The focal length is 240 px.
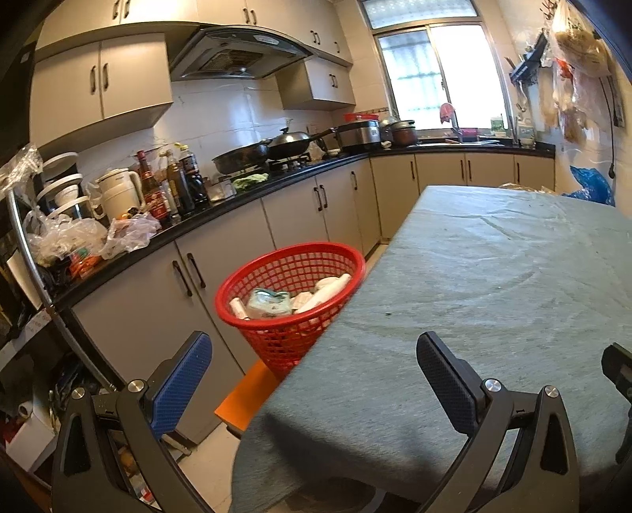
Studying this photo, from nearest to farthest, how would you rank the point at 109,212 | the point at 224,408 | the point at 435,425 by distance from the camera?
1. the point at 435,425
2. the point at 224,408
3. the point at 109,212

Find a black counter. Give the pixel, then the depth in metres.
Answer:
(198, 221), 0.698 metres

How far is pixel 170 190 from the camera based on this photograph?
2.315 ft

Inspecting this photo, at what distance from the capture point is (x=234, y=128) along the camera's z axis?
4.347 ft

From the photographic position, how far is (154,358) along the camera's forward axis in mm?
593

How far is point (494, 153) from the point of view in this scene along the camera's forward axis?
1.155 meters

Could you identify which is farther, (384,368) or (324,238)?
(324,238)

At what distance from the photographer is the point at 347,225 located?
149.6 cm

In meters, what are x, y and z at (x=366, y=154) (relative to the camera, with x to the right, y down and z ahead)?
(0.386, -0.800, 1.643)

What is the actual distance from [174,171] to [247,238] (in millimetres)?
372

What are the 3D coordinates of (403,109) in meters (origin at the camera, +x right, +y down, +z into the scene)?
(0.865, -1.480, 1.898)

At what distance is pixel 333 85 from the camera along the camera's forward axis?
1647mm

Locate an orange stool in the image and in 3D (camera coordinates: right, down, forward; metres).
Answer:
[247,395], at (-0.112, 0.224, 0.353)

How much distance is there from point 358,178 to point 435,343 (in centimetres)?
161.0

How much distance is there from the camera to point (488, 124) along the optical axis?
145.6 cm

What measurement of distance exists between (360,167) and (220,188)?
109.8cm

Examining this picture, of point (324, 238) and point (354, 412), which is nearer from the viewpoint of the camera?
point (354, 412)

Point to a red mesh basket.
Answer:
(290, 292)

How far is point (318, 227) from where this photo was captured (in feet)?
4.090

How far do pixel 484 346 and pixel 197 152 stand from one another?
4.742 ft
